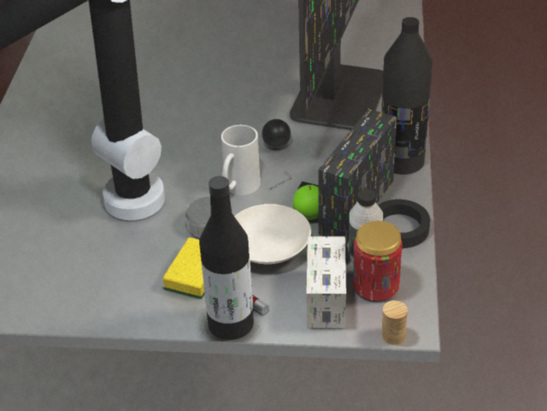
Question: Is the camera closer to the ball at (276,134) than to the box at (326,282)?
a: No
b: Yes
Answer: a: No

Question: Is the camera closer to point (494,354) than to the bottle at (408,95)?
a: Yes
b: No
Answer: b: No

Question: Is the camera closer to point (408,149) than to point (223,244)?
a: Yes
b: No
Answer: b: No

Question: Is the camera closer to point (313,143) than to point (437,212)?
a: No
b: Yes
Answer: b: Yes

Question: how far the ball at (276,134) from the bottle at (408,95)
a: 29 cm
b: 20 cm
Answer: a: 29 cm

Question: From this vantage point, how far off is point (379,84)?
a: 221 cm
b: 133 cm
c: 80 cm
d: 368 cm
Answer: a: 221 cm

Question: How far is point (295,49) from where the picture was taken?
a: 416 cm
b: 234 cm
Answer: b: 234 cm

